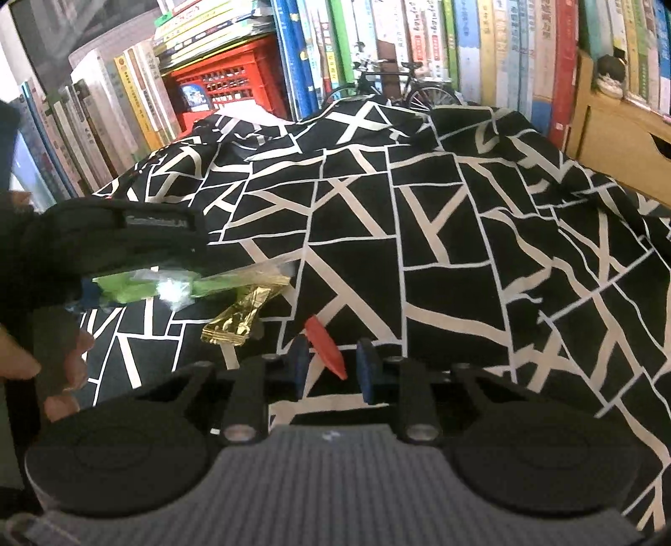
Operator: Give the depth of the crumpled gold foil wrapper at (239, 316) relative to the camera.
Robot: 19.4 centimetres
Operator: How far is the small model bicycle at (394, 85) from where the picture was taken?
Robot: 33.1 centimetres
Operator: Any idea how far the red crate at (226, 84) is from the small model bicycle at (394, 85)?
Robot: 25.3 centimetres
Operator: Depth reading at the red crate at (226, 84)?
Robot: 40.0 centimetres
